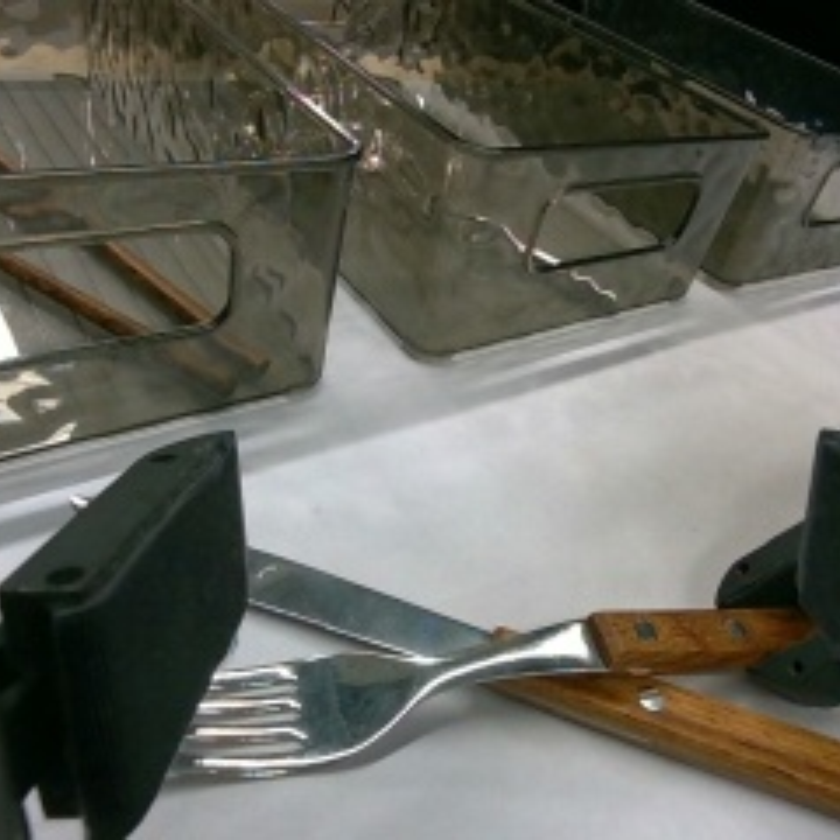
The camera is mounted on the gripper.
the wooden handle at (673, 638) span across (cm) ... 1.3
range the wooden handle at (673, 638) to the fork at (292, 715) (cm) ... 8.3
